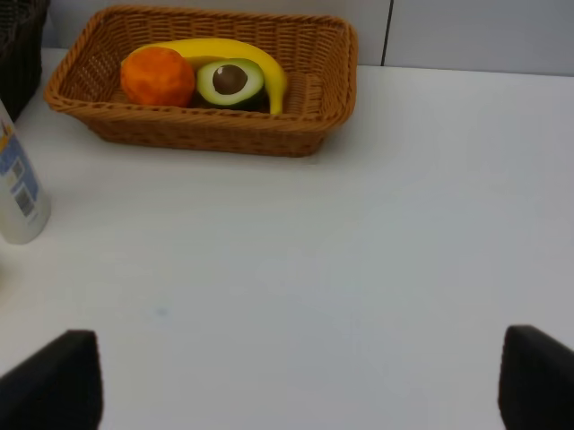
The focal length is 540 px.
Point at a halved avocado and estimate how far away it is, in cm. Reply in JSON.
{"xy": [231, 82], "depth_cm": 55.6}
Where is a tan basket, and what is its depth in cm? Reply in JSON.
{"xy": [314, 48], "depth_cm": 63.4}
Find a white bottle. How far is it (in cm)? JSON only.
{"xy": [24, 203], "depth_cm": 46.2}
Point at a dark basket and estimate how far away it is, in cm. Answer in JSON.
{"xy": [22, 17], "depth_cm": 55.5}
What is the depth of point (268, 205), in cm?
51.7
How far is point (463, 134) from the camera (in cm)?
59.1
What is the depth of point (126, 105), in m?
0.51
